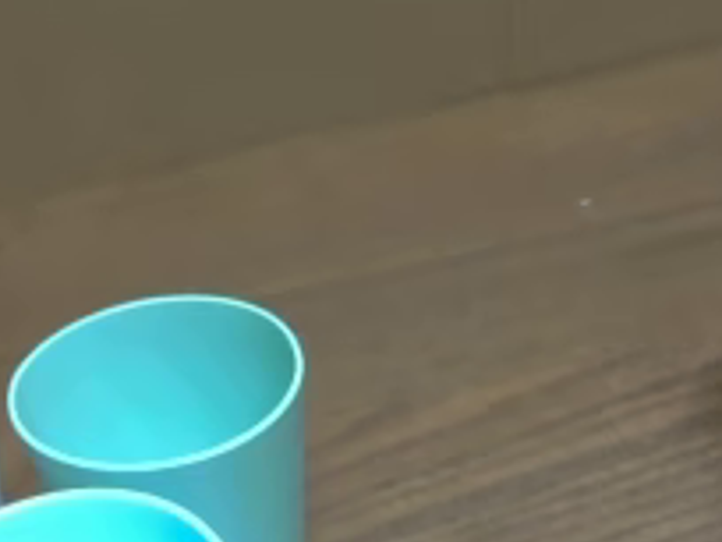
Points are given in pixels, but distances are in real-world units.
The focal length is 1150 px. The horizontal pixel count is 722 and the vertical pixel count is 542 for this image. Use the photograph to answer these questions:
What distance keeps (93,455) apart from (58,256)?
233 millimetres

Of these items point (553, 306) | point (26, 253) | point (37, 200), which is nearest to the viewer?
point (553, 306)

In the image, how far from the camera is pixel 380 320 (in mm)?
457

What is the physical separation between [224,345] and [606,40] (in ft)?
1.303

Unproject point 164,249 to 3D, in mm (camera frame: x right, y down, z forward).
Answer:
(-92, -10, 526)

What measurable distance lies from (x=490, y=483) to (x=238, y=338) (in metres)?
0.105

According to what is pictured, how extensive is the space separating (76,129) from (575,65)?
0.268 m

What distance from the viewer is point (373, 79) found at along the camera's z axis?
619mm

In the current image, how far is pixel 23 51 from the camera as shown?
0.559 metres

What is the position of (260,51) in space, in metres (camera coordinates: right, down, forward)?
(-0.054, -0.112, 0.594)

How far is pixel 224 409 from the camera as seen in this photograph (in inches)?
12.70

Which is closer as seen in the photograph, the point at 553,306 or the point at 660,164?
the point at 553,306

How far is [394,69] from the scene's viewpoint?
0.619m

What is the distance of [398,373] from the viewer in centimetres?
42.4

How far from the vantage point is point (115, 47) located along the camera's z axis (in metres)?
0.572

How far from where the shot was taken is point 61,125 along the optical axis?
0.582 metres

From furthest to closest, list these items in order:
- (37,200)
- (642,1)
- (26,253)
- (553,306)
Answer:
1. (642,1)
2. (37,200)
3. (26,253)
4. (553,306)

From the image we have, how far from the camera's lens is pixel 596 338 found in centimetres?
43.2

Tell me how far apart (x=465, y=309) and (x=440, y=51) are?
0.211 metres

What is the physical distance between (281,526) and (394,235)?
23.8 cm

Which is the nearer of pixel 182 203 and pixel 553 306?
pixel 553 306

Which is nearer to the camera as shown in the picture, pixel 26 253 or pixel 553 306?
pixel 553 306

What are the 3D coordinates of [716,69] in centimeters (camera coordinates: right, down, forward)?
(17.8, -10.3, 63.4)
